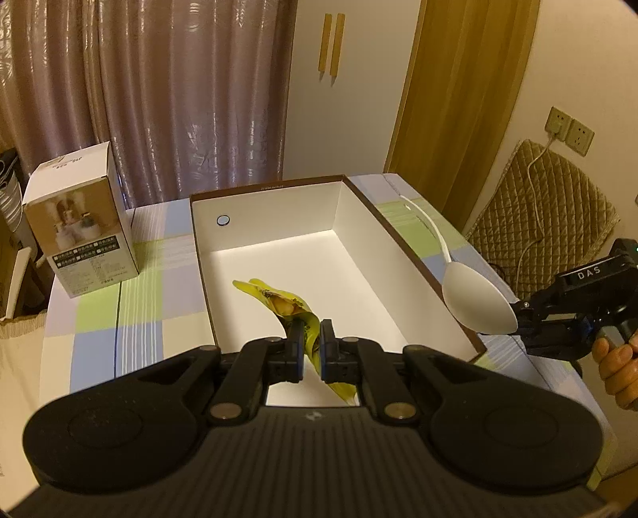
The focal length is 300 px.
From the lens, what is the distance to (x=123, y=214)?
38.2 cm

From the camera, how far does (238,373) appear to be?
0.07 metres

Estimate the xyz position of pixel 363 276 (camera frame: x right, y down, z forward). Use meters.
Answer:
(0.080, 0.037, 0.466)

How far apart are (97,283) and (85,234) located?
0.313 feet

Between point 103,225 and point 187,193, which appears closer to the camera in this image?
point 103,225

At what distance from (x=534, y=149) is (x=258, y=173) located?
1.30m

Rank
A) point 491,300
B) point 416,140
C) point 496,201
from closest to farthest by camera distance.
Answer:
point 491,300, point 416,140, point 496,201

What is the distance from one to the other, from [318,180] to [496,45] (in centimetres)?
68.8

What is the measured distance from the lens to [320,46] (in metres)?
0.84

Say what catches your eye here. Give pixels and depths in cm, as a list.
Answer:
- quilted chair (550, 207): 66.9 cm
- printed carton (80, 223): 29.7 cm
- white plastic spoon (475, 303): 18.7 cm
- table (100, 319): 34.2 cm
- yellow snack packet (279, 303): 14.2 cm

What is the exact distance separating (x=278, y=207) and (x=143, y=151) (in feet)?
3.68

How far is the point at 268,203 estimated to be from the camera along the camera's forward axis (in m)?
0.44

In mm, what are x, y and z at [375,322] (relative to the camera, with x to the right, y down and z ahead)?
(87, 98, 403)

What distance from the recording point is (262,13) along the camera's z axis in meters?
0.95

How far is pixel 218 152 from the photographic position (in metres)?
1.38

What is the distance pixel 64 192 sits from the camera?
0.26 meters

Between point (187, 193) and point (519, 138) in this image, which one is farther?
point (187, 193)

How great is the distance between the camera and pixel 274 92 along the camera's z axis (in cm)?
125.4
